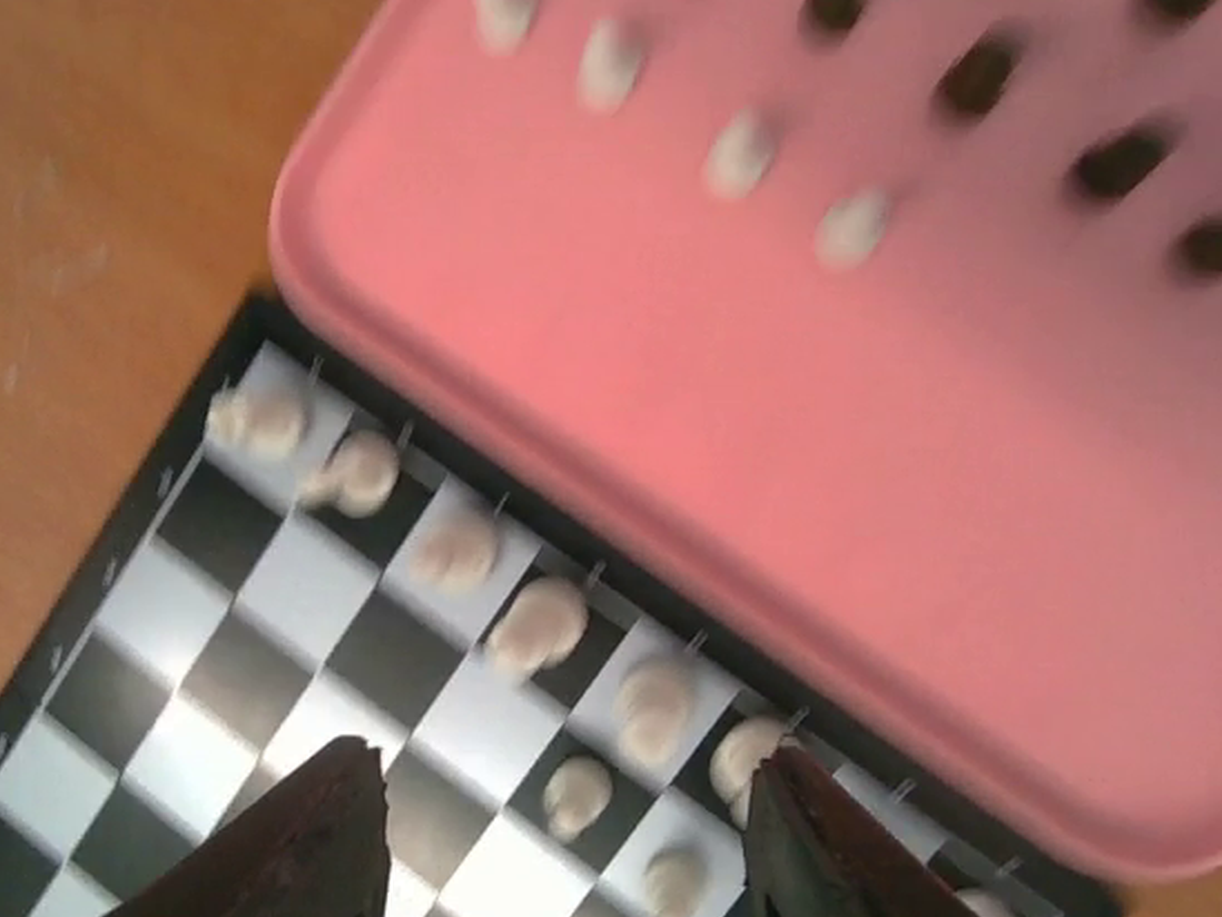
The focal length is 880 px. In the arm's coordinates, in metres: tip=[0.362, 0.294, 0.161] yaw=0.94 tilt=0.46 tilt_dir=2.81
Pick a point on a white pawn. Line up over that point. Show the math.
White pawn: pixel (577, 793)
Going straight down, the gripper lands at: (653, 604)
Gap right in the image ≈ -0.020 m
Gap up in the image ≈ -0.051 m
Image right, in the arm's axes = (cos(yaw), sin(yaw)) = (cos(0.94), sin(0.94)) = (0.590, 0.808)
Image up, in the arm's axes = (-sin(yaw), cos(yaw)) = (-0.808, 0.590)
Move = gap right × image right + gap up × image up = -0.020 × (0.590, 0.808) + (-0.051) × (-0.808, 0.590) = (0.029, -0.046) m
Goal = tip + move = (0.362, 0.294) + (0.029, -0.046) = (0.391, 0.248) m
Distance to move = √(0.029² + (-0.046)²) = 0.054 m
Lined up to begin with (within 0.02 m)? 0.054 ≥ 0.02, so no
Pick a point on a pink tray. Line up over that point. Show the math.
Pink tray: pixel (962, 470)
Going straight down, the gripper lands at: (653, 604)
Gap right in the image ≈ 0.081 m
Gap up in the image ≈ 0.035 m
Image right, in the arm's axes = (cos(yaw), sin(yaw)) = (cos(0.94), sin(0.94)) = (0.590, 0.808)
Image up, in the arm's axes = (-sin(yaw), cos(yaw)) = (-0.808, 0.590)
Move = gap right × image right + gap up × image up = 0.081 × (0.590, 0.808) + 0.035 × (-0.808, 0.590) = (0.020, 0.086) m
Goal = tip + move = (0.362, 0.294) + (0.020, 0.086) = (0.382, 0.380) m
Distance to move = √(0.020² + 0.086²) = 0.088 m
Lined up to begin with (within 0.02 m)? 0.088 ≥ 0.02, so no
